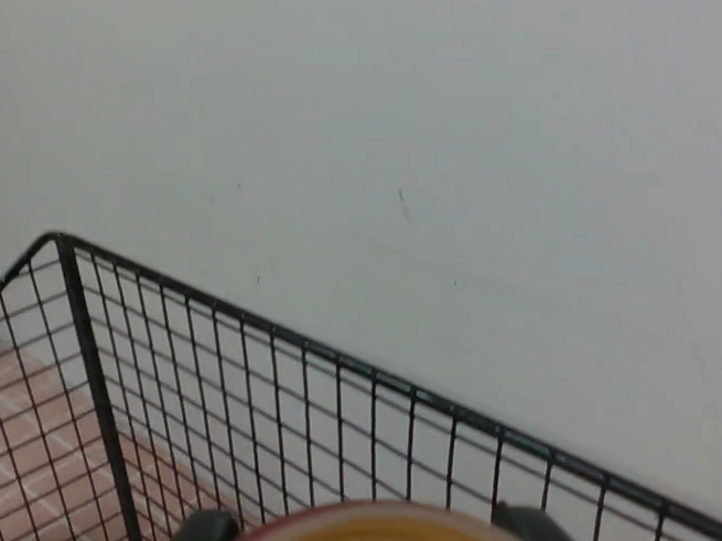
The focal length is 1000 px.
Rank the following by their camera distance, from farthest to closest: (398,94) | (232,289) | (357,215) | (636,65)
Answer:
(232,289), (357,215), (398,94), (636,65)

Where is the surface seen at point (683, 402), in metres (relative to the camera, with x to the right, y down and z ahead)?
(0.105, 0.043, 0.326)

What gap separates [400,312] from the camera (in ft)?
1.349

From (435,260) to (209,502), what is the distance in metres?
0.286

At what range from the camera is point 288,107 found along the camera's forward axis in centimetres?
41.4

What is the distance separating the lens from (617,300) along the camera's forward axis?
330 mm

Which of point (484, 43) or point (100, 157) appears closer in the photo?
point (484, 43)

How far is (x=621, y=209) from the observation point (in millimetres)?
317

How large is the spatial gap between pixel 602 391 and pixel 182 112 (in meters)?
0.240

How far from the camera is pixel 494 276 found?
1.201 ft

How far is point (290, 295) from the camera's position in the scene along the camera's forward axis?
0.466 m

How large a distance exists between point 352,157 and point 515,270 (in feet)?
0.277

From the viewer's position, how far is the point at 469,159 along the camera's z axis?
0.354 metres

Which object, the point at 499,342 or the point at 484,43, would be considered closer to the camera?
the point at 484,43

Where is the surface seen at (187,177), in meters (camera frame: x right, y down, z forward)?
(-0.085, -0.046, 0.493)

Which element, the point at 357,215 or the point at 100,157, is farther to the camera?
the point at 100,157

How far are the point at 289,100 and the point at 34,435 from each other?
0.363 meters

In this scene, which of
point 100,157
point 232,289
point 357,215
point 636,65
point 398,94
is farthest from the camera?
point 100,157

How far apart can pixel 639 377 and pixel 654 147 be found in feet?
0.264

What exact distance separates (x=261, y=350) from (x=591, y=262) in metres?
0.215

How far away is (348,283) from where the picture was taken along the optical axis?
16.92 inches

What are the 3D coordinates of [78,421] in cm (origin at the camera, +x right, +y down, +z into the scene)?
(-19.3, 10.4, 67.7)

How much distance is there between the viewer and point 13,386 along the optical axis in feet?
2.381
